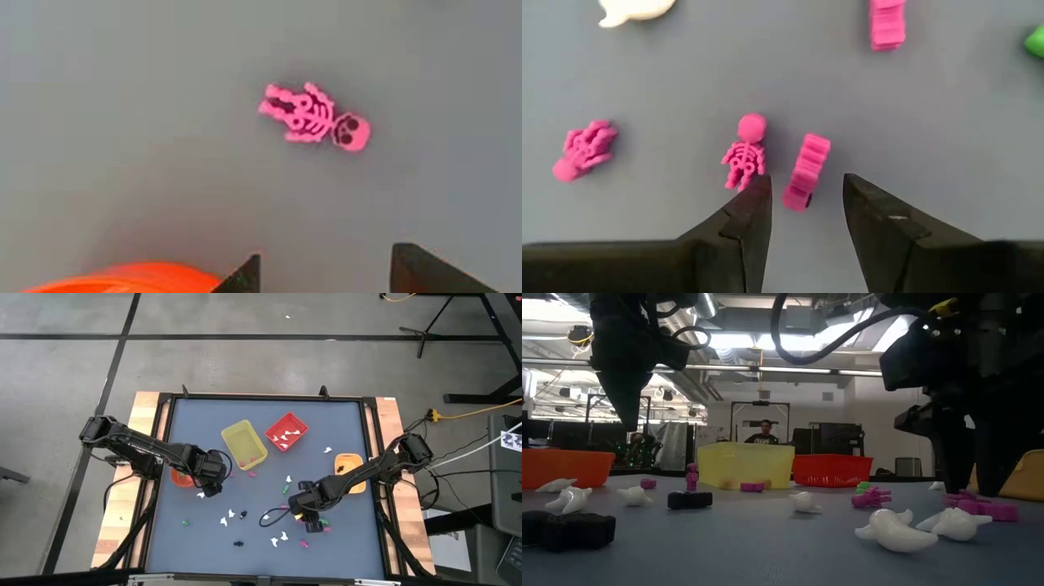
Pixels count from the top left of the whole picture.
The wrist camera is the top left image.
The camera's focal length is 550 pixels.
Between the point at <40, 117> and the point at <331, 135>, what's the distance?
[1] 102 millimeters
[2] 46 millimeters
1
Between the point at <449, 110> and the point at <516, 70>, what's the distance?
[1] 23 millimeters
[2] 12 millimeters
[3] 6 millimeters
1
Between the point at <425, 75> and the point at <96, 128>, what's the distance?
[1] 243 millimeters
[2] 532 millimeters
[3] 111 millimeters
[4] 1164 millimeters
3
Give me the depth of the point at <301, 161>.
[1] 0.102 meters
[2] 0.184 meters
2
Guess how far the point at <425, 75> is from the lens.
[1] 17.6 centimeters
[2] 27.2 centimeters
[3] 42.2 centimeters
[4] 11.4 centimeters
1
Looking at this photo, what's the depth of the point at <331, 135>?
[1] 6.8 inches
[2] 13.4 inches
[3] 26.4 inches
1
